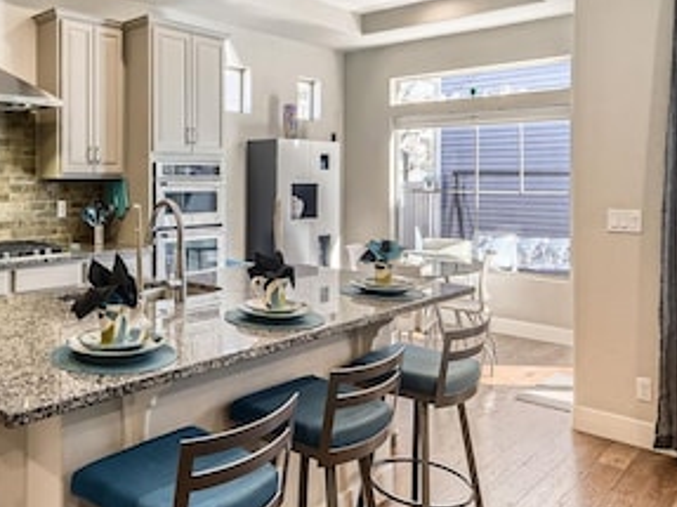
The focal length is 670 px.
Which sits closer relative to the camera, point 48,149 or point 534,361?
point 48,149

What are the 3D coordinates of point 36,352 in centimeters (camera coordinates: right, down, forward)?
(-83, 28, 173)

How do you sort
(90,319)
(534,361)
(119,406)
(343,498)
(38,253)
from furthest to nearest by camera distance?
(534,361), (38,253), (343,498), (90,319), (119,406)

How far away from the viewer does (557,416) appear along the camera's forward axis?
14.7ft

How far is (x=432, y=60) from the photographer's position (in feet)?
22.1

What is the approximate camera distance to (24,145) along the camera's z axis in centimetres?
410

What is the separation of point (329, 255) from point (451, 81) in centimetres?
213

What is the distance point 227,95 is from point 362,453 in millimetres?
4208

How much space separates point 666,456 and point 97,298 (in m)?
3.30

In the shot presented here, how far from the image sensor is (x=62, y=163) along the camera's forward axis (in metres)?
4.07

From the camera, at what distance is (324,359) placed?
2761mm

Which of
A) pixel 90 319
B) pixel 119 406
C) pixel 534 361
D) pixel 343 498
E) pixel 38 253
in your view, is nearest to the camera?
pixel 119 406

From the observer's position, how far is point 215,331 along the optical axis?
6.87 feet

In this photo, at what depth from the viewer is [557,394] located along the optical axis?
4.90 meters

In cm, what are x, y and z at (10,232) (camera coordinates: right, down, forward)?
(-216, -13, 405)

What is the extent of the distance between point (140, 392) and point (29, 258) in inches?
91.0

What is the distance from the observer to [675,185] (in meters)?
3.82

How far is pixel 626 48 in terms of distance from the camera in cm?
393

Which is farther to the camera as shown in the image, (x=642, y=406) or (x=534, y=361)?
(x=534, y=361)

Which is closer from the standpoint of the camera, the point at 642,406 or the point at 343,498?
the point at 343,498

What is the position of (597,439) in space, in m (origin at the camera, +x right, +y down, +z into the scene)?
(1.30, 0.97, 4.16)

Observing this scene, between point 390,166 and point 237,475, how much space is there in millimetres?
5802

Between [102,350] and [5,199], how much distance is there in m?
2.86
